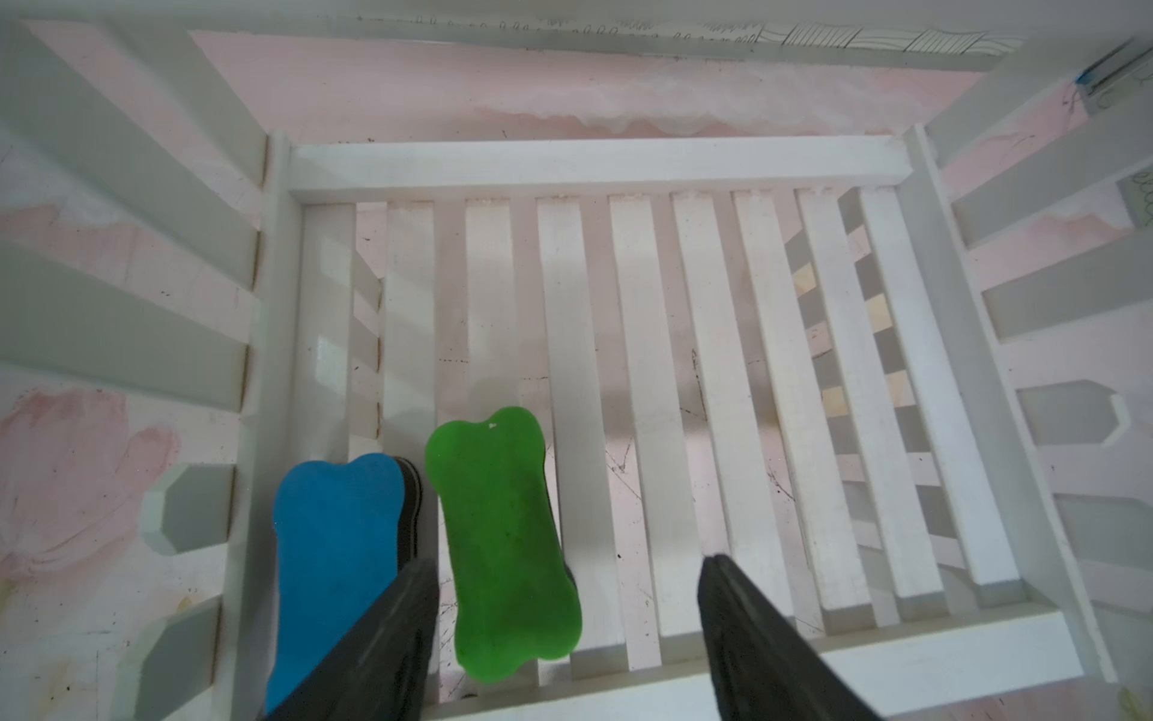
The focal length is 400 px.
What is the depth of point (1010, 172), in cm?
15.7
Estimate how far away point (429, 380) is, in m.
0.153
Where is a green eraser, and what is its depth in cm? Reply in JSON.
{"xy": [518, 604], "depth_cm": 11.9}
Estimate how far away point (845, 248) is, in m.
0.185
